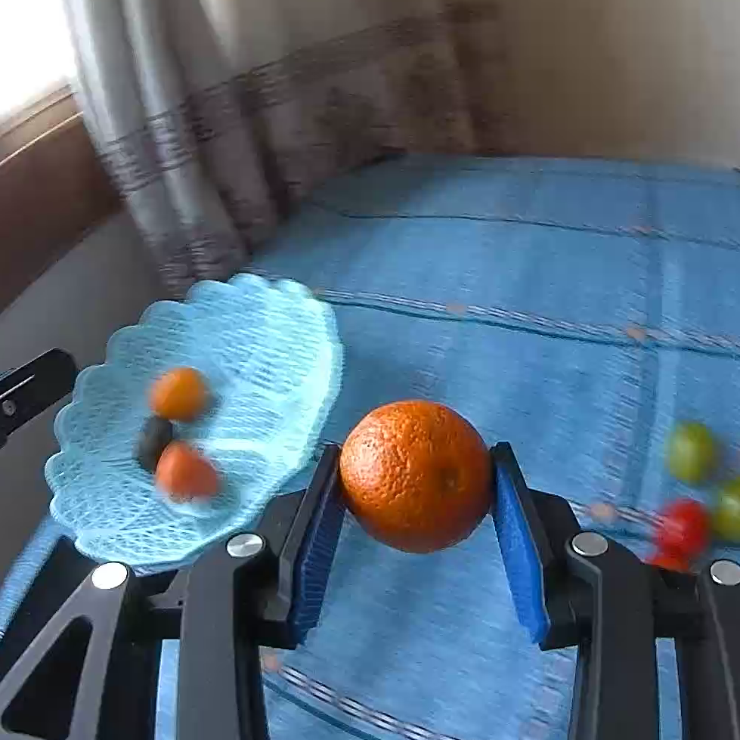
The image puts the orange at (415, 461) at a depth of 102 mm.
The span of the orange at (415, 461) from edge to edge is 35 mm.
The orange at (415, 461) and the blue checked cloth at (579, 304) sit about 246 mm from each other.
